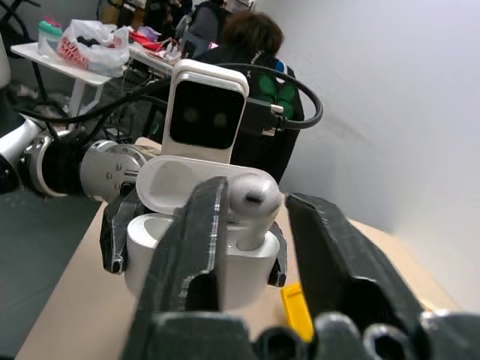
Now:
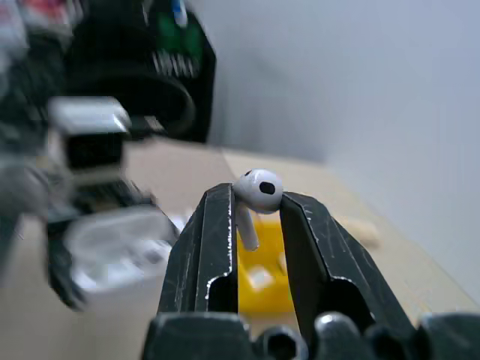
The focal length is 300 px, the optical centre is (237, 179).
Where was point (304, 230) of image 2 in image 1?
on the gripper
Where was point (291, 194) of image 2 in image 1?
on the gripper
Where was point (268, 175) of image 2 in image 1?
moved
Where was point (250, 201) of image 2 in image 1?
on the gripper
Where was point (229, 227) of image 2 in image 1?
on the gripper
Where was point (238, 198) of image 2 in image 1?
on the gripper
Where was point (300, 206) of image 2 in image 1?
on the gripper
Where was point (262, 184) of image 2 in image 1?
moved
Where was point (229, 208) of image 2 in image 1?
on the gripper
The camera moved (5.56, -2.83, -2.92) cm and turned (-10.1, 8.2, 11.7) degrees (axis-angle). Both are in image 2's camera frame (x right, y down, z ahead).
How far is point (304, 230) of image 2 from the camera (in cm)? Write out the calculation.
Same point in image 1: it moves with the camera, so can't triangulate
Depth by eye ≈ 7.1 cm
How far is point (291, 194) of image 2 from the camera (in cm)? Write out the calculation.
Same point in image 1: it moves with the camera, so can't triangulate
Depth by eye ≈ 9.1 cm
